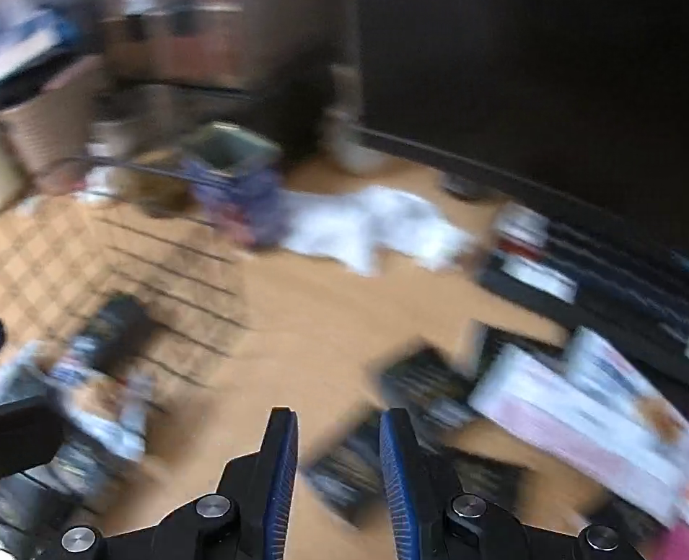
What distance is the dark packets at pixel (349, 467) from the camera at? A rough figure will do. 229 millimeters
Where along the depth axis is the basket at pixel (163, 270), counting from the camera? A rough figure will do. 377 millimeters
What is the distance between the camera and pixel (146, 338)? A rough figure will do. 320 millimeters
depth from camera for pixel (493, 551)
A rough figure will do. 62 millimeters
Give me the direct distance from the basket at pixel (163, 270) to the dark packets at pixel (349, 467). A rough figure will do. 248 millimeters
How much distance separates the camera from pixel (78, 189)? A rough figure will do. 482 millimeters
